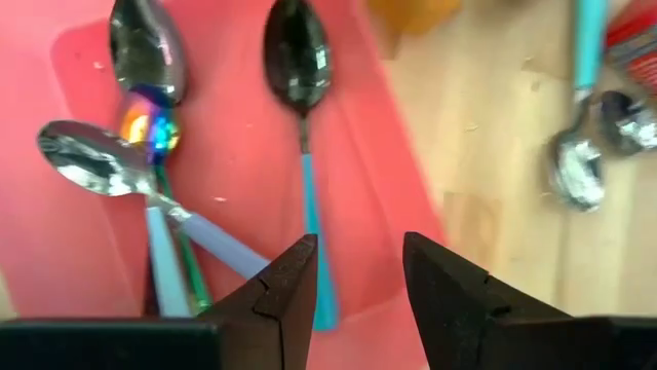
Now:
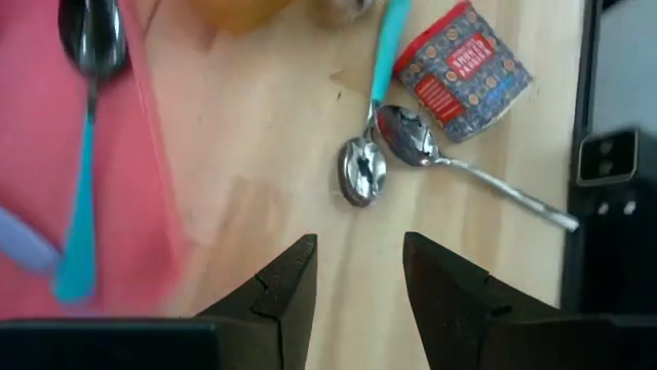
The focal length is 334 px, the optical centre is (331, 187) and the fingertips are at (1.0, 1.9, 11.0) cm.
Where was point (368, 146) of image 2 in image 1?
[578, 141]
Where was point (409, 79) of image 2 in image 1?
[618, 55]
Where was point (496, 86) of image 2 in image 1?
out of view
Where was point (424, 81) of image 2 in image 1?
[649, 55]
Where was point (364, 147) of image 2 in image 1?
[575, 143]
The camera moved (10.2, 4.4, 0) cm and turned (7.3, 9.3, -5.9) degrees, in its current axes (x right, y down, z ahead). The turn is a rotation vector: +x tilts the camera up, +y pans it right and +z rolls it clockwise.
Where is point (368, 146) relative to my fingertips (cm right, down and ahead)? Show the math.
Same point in image 1: (578, 141)
Lens distortion: small
Corrected for the turn = (578, 141) rotated by (-7.3, -9.3, 5.9) degrees = (503, 207)
Shift in x = 503 - 368 = 135 px
Pixels from centre = 503 - 331 = 172 px
Depth = (focal length * move right - pixels from centre * move ahead) / shift = (334 * 10.2 - 172 * 0) / 135 = (3406.8 - 0) / 135 = 3406.8 / 135 = 25.2 cm
Right of the camera = (x - centre x) * depth / focal length = (368 - 331) * 25.2 / 334 = 2.8 cm
Down from the camera = (y - centre y) * depth / focal length = (146 - 187) * 25.2 / 334 = -3.1 cm
Offset = (right, down, depth) - fingertips = (2.8, -3.1, 25.2) - (1.0, 1.9, 11.0) = (1.8, -5.0, 14.2) cm
Is that point where the fingertips would close? no
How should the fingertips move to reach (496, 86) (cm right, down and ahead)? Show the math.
Same point in image 1: out of view, so can't triangulate
Depth by eye ≈ 24.0 cm
Right of the camera = (x - centre x) * depth / focal length = (496 - 331) * 24.0 / 334 = 11.9 cm
Down from the camera = (y - centre y) * depth / focal length = (86 - 187) * 24.0 / 334 = -7.3 cm
Offset = (right, down, depth) - fingertips = (11.9, -7.3, 24.0) - (1.0, 1.9, 11.0) = (10.9, -9.2, 13.0) cm
Is that point where the fingertips would close? no
